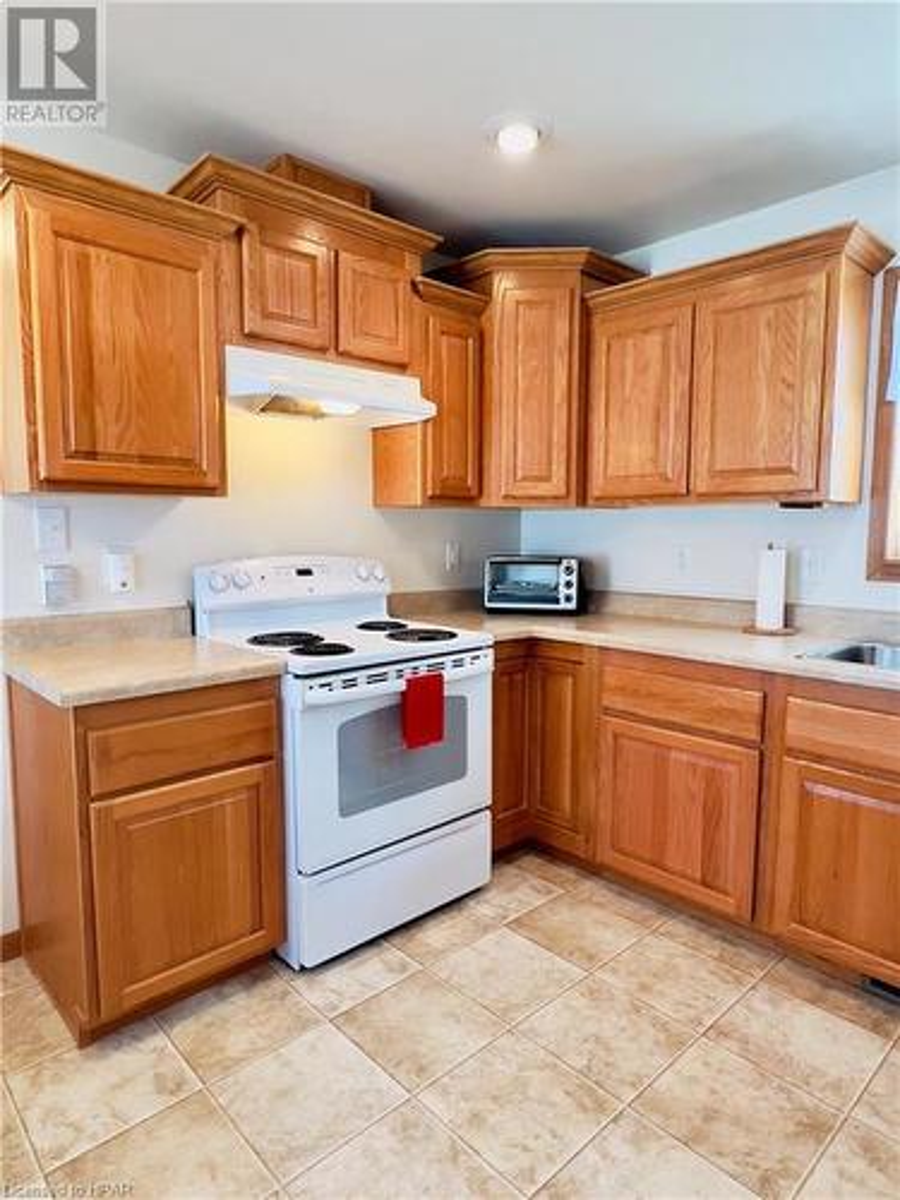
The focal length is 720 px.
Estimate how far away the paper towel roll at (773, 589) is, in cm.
253.1
